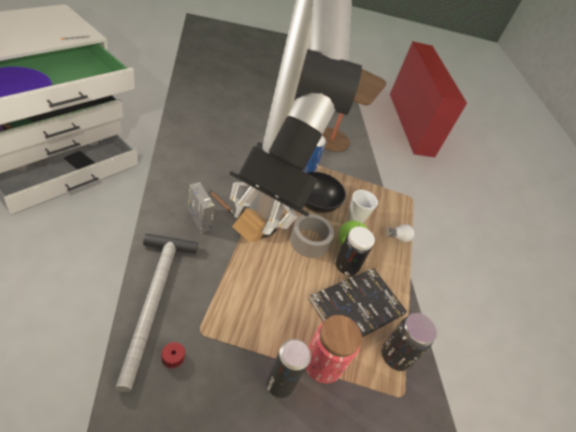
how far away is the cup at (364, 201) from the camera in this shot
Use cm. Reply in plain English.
The picture puts the cup at (364, 201) at a depth of 111 cm.

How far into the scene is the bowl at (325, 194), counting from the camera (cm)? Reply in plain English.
Relative to the camera, the bowl at (325, 194) sits at a depth of 115 cm.

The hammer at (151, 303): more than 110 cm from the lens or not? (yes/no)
No.

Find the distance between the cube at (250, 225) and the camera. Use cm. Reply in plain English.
The distance between the lens and the cube at (250, 225) is 61 cm.

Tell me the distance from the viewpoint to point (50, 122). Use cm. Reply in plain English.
The camera's distance to point (50, 122) comes out to 161 cm.

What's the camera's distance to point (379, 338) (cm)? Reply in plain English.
Along the camera's viewing axis, point (379, 338) is 90 cm out.

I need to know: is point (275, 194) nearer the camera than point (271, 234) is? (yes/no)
Yes.

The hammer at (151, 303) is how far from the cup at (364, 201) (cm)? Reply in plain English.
The vector from the cup at (364, 201) to the hammer at (151, 303) has a length of 58 cm.

